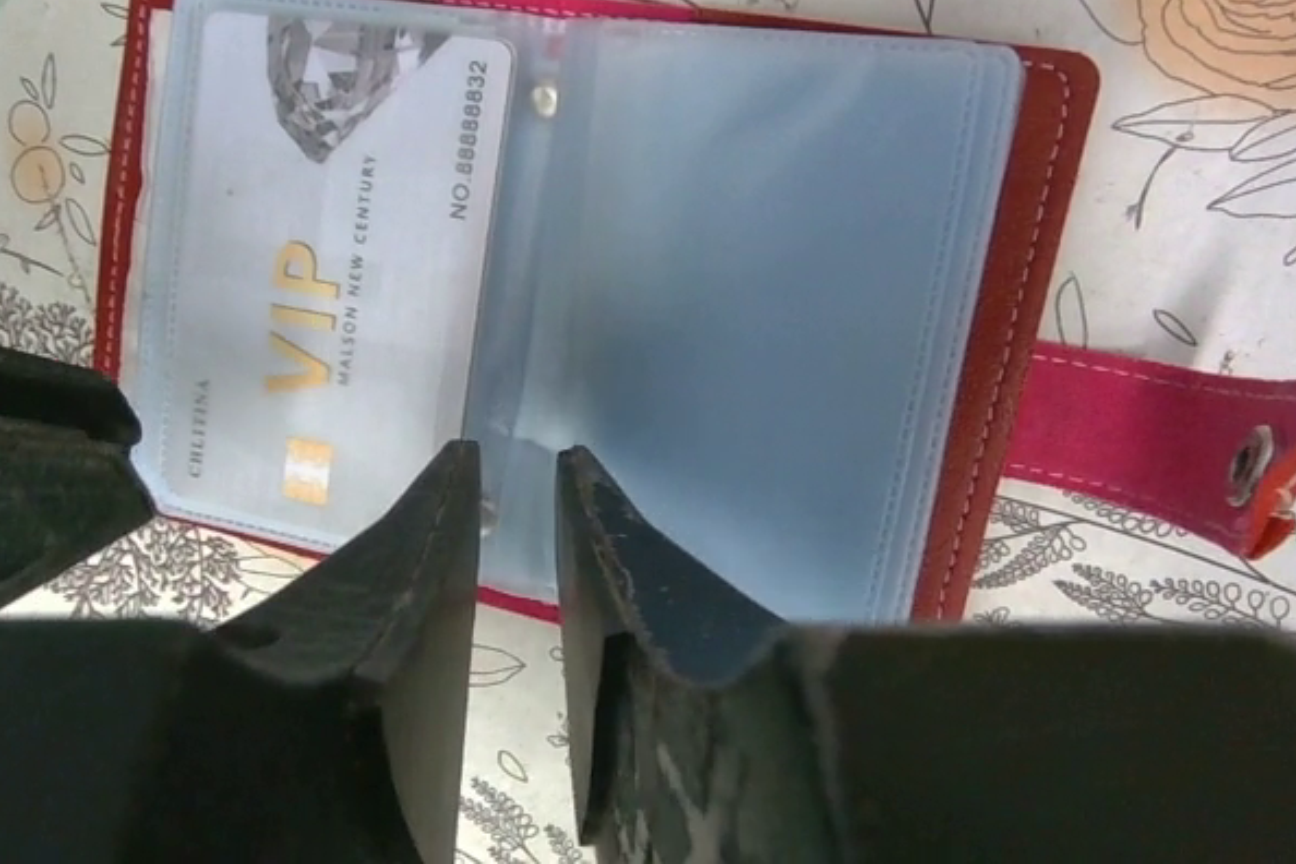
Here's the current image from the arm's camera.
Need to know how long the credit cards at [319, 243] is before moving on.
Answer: ~0.089m
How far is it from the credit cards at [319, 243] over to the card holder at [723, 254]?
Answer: ~0.066m
